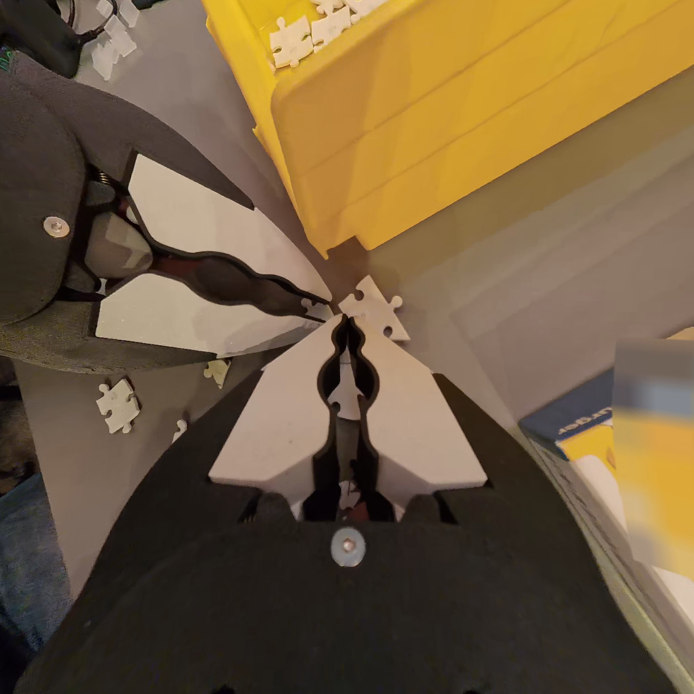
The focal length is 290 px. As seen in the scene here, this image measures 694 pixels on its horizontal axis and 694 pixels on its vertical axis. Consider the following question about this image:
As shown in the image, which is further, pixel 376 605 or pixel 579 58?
pixel 579 58

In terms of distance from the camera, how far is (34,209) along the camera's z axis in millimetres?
87

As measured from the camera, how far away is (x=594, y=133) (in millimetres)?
135

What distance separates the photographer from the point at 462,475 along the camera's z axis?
65 millimetres

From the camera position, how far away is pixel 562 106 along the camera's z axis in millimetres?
110

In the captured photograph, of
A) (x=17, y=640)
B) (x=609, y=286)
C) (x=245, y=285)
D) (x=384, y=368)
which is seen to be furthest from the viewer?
(x=17, y=640)

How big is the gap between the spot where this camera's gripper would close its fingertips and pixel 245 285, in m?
0.072

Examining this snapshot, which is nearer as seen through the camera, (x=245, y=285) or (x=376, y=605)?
(x=376, y=605)

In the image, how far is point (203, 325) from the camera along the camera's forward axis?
4.69 inches

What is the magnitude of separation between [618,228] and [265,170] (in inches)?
7.56

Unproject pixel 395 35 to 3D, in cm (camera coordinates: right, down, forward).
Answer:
(1.0, -6.3, 5.9)

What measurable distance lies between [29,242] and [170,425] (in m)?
0.125

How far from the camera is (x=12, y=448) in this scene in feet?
4.009

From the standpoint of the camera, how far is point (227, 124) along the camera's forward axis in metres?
0.204

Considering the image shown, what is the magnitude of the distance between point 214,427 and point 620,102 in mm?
205

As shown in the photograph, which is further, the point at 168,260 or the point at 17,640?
the point at 17,640

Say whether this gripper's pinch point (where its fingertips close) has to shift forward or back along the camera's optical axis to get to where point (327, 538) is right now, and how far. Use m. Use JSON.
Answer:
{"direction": "back", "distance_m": 0.102}

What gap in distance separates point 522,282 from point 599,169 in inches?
2.38

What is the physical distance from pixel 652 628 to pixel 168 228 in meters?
0.232

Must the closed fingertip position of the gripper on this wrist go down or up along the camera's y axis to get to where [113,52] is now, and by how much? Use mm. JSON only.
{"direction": "up", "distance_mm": 249}

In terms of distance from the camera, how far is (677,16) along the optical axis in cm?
9.1

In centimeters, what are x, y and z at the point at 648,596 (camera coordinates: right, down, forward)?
(9.4, 7.8, 9.0)

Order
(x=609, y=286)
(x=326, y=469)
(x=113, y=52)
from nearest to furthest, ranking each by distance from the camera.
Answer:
1. (x=326, y=469)
2. (x=609, y=286)
3. (x=113, y=52)

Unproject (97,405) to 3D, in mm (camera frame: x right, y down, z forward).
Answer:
(-173, 41, 202)

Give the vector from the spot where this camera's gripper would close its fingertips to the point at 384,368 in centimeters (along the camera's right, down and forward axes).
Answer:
(1.2, 2.2, -5.5)

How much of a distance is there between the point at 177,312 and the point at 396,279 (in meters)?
0.103

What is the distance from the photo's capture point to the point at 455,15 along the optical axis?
2.41 inches
